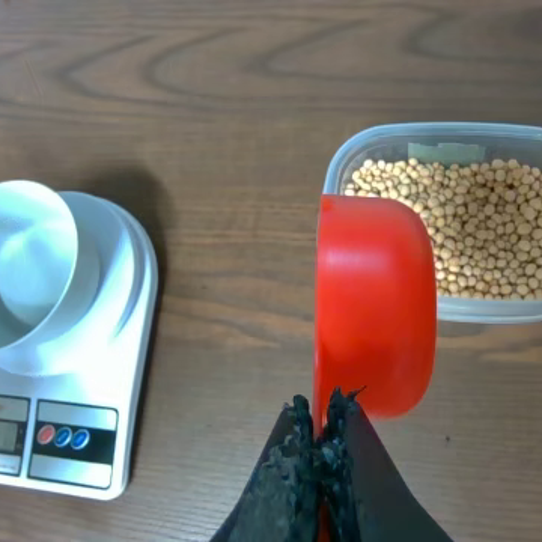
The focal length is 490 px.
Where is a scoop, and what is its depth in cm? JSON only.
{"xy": [377, 264], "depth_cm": 10.6}
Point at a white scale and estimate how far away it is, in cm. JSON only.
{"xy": [38, 429], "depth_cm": 35.3}
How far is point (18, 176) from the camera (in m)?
0.446
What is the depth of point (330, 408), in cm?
8.7
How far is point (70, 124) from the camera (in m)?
0.452
